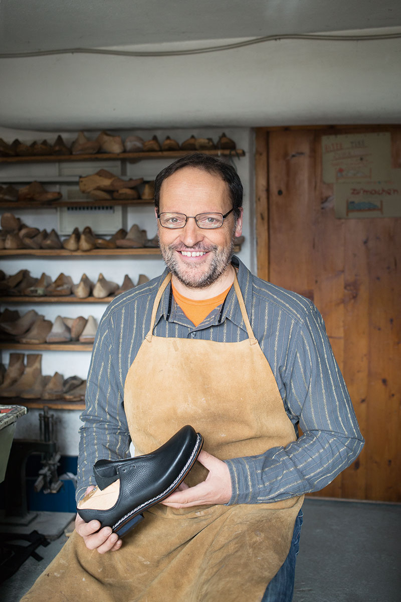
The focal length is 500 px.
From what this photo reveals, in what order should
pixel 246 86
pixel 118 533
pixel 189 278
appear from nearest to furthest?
pixel 118 533 → pixel 189 278 → pixel 246 86

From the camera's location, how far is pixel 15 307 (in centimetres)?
347

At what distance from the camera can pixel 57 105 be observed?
3.01 meters

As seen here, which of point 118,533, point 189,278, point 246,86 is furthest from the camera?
point 246,86

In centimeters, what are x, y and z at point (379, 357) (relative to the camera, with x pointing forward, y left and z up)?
(323, -115, -36)

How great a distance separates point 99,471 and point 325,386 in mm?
678

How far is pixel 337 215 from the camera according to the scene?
126 inches

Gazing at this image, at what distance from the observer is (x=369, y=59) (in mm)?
2736

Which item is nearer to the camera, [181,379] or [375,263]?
[181,379]

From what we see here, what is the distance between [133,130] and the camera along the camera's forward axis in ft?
10.9

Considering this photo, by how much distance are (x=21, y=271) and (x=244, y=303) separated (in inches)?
85.3

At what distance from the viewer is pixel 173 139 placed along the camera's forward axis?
3137 mm

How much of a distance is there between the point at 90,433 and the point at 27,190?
6.66 feet

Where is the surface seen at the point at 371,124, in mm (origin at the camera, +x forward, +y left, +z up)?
(3049, -1034, 1068)

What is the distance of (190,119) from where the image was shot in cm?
293

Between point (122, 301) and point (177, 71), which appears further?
point (177, 71)

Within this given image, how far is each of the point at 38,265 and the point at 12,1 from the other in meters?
1.58

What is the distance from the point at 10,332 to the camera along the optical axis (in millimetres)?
3197

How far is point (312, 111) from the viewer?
2.81 meters

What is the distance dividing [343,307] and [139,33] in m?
2.04

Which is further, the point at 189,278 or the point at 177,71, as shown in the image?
the point at 177,71

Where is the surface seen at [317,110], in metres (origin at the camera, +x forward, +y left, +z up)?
(2.80, -0.65, 1.06)

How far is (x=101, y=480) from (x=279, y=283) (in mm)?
2220
